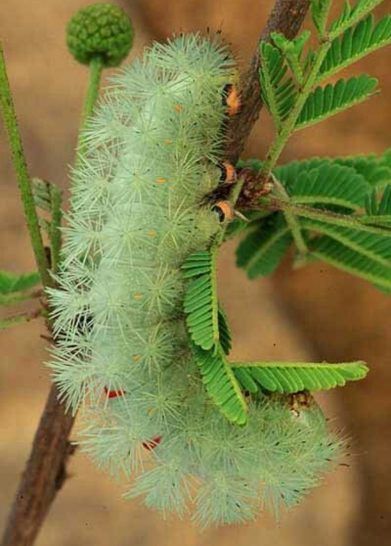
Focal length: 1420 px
1. What's the range from the camera to the green foliage seen at <296, 376> (cm)? Tell me briefly.
It's 16.6 centimeters away.
2. In this picture, how far from the camera is the green caterpillar seen at <172, 306> (cm)? Tell me briefly.
Roughly 18.0 centimeters.
3. Is the distance from the camera to the green flower bud seen at <100, 34> greater than the distance to the green stem seen at <293, 115>? Return a boolean.
True
4. What's the camera depth reading for pixel <225, 101> (cm)? Tell me briefly.
Close to 18.3 centimeters.
5. How far is pixel <173, 199> from where the picture was taken (cm)? Tell me briefly.
Its depth is about 18.1 centimeters.
6. What's the camera's distance to pixel <272, 373> (cm)? Tell me briefly.
About 16.8 centimeters.
7. Depth of pixel <194, 49> from the viewer (cm)? Tell me briefly.
18.5 centimeters, roughly.
